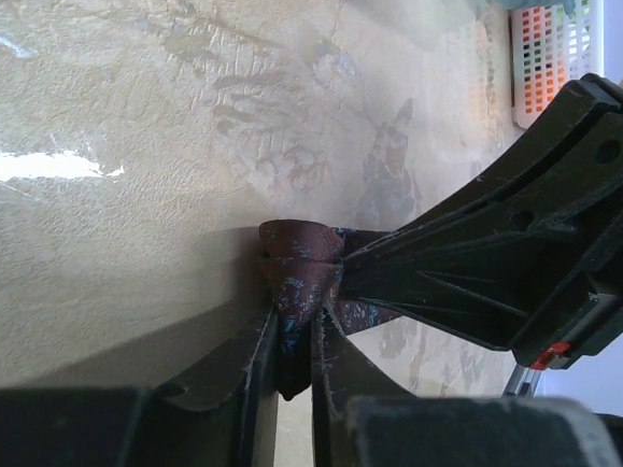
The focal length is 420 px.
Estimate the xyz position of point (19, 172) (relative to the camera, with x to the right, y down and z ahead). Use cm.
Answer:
(-6.9, -1.4, 9.9)

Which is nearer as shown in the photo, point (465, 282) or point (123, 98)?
point (123, 98)

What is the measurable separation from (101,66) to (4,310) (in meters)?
0.067

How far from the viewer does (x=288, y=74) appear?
7.14 inches

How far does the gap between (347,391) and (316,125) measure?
148 millimetres

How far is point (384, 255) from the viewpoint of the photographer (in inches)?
6.71

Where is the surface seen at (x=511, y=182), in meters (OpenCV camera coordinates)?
(0.075, -0.019, 0.155)

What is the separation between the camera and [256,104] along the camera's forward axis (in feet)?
0.540

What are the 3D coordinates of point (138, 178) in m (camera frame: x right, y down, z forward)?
(-0.051, -0.016, 0.124)

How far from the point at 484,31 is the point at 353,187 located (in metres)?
0.356

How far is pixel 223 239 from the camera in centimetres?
15.0

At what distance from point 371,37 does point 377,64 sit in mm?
15

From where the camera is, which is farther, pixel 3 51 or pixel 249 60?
pixel 249 60

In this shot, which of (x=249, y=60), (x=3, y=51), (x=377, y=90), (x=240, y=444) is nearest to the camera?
(x=240, y=444)

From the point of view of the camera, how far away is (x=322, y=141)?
20.1 centimetres

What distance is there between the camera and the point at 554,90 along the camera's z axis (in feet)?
1.779

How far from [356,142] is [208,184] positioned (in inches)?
4.23

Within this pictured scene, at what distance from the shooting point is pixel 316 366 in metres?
0.086

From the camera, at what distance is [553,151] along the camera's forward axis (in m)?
0.146

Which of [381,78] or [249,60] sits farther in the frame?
[381,78]

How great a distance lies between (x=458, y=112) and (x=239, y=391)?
0.367 m

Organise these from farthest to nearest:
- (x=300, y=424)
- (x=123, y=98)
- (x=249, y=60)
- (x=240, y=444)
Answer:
1. (x=300, y=424)
2. (x=249, y=60)
3. (x=123, y=98)
4. (x=240, y=444)

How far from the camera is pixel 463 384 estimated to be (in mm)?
387
